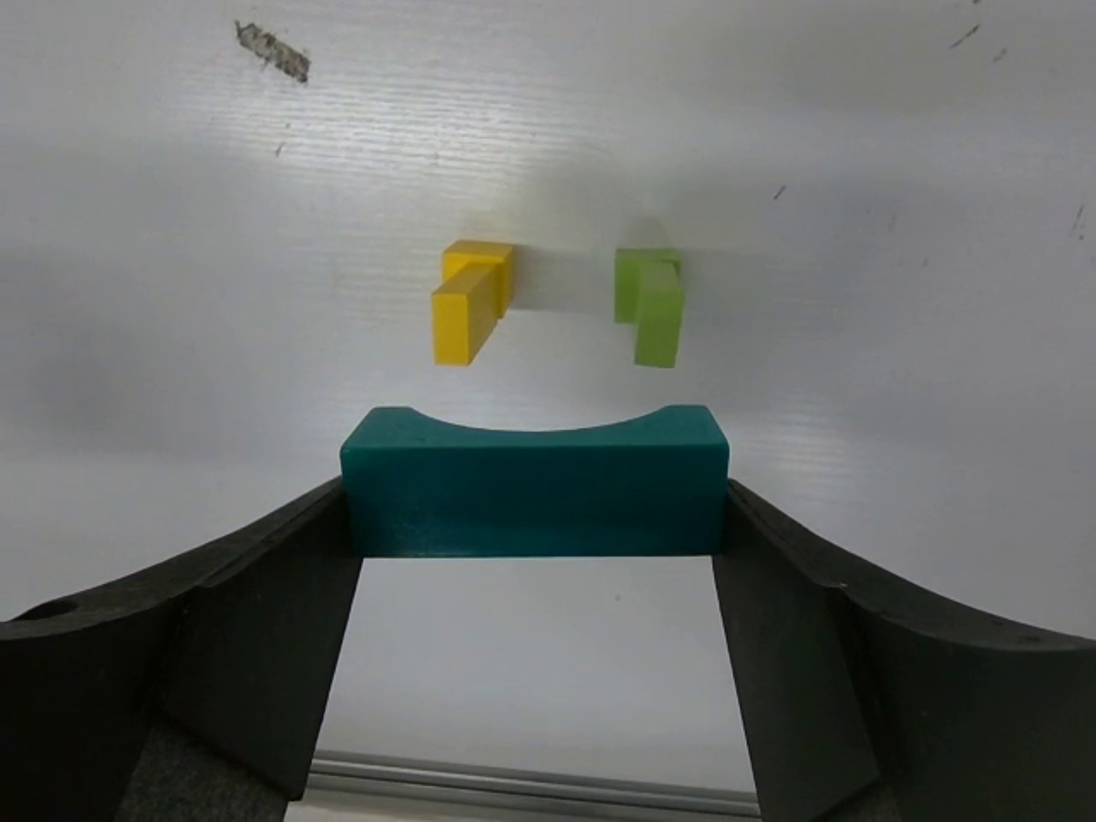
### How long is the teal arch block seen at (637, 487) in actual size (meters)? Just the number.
0.075

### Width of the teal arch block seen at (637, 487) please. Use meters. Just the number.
0.025

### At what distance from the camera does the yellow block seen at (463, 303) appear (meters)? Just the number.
0.216

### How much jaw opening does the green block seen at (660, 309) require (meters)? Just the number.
0.015

